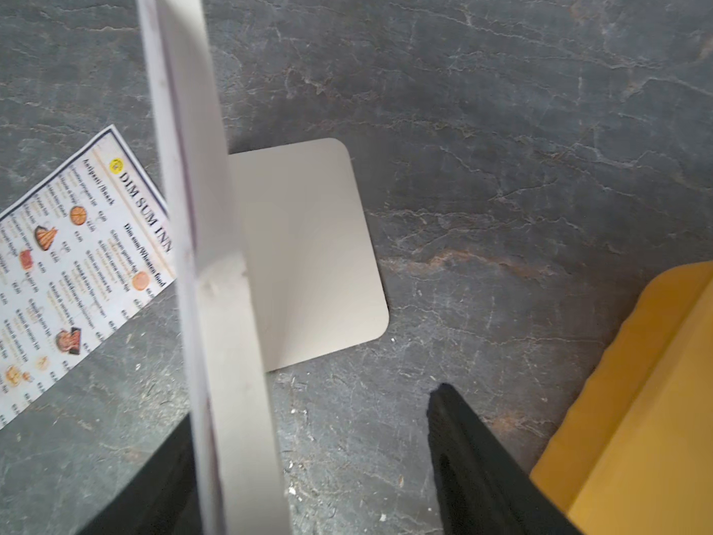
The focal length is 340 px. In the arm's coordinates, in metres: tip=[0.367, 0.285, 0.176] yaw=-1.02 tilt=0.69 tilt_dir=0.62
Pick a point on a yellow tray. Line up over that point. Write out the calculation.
Yellow tray: pixel (687, 444)
Going straight down, the gripper lands at: (343, 347)
Error right in the picture ≈ 0.231 m
Error up in the picture ≈ -0.055 m
Picture right, in the arm's axes = (cos(yaw), sin(yaw)) = (cos(-1.02), sin(-1.02)) = (0.523, -0.852)
Picture up, in the arm's axes = (-sin(yaw), cos(yaw)) = (0.852, 0.523)
Move = error right × picture right + error up × picture up = 0.231 × (0.523, -0.852) + (-0.055) × (0.852, 0.523) = (0.074, -0.226) m
Goal = tip + move = (0.367, 0.285) + (0.074, -0.226) = (0.441, 0.059) m
Length of the move = √(0.074² + (-0.226)²) = 0.238 m
Already lined up (within 0.02 m)? 0.238 ≥ 0.02, so no
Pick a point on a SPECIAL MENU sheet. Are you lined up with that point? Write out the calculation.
SPECIAL MENU sheet: pixel (24, 301)
Going straight down, the gripper lands at: (343, 347)
Error right in the picture ≈ -0.261 m
Error up in the picture ≈ 0.029 m
Picture right, in the arm's axes = (cos(yaw), sin(yaw)) = (cos(-1.02), sin(-1.02)) = (0.523, -0.852)
Picture up, in the arm's axes = (-sin(yaw), cos(yaw)) = (0.852, 0.523)
Move = error right × picture right + error up × picture up = -0.261 × (0.523, -0.852) + 0.029 × (0.852, 0.523) = (-0.112, 0.238) m
Goal = tip + move = (0.367, 0.285) + (-0.112, 0.238) = (0.255, 0.523) m
Length of the move = √((-0.112)² + 0.238²) = 0.263 m
Lined up (within 0.02 m)? 0.263 ≥ 0.02, so no
